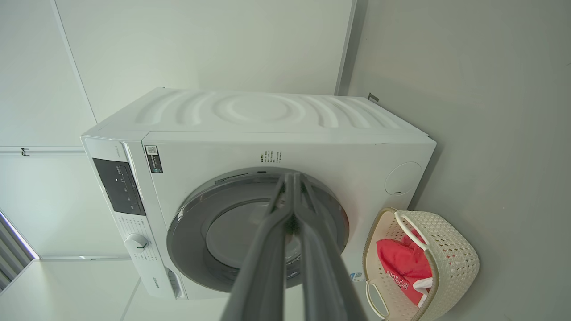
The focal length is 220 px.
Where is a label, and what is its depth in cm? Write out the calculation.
Position in the image: (153, 158)
Edges: (150, 145), (157, 172)
Size in the image = √((157 - 150)² + (172 - 145)²) = 28 px
Physical size ≈ 4.8 cm
Distance = focal length · physical size / size in the image = 220 · 4.8 / 28 = 37.7 cm
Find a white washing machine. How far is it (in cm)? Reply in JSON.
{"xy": [193, 152], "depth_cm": 37.1}
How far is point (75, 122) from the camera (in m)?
0.843
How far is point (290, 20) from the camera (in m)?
0.834
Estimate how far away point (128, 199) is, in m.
0.404
